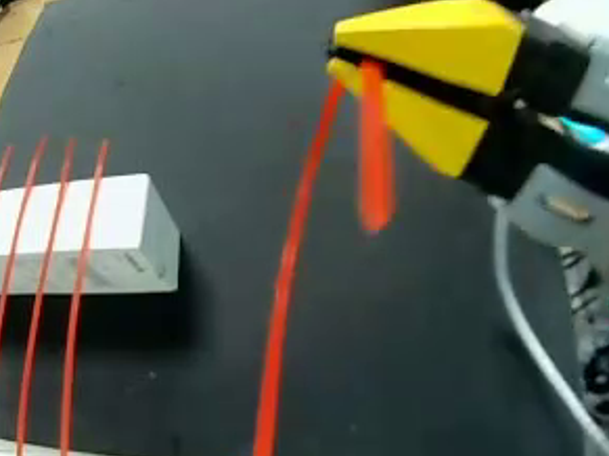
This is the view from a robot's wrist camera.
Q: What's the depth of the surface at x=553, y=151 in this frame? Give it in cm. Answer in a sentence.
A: The camera is separated from the surface at x=553, y=151 by 12.1 cm.
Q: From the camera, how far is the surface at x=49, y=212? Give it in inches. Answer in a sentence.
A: The distance from the camera to the surface at x=49, y=212 is 12.2 in.
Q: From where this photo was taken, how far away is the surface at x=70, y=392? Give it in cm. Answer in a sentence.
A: Along the camera's viewing axis, the surface at x=70, y=392 is 24.9 cm out.
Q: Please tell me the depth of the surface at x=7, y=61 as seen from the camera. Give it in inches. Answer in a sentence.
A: In this image, the depth of the surface at x=7, y=61 is roughly 66.0 in.
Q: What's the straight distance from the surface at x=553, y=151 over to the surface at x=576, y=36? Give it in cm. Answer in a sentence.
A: The distance from the surface at x=553, y=151 to the surface at x=576, y=36 is 3.8 cm.
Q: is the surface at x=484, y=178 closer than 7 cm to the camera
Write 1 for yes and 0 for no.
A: 0
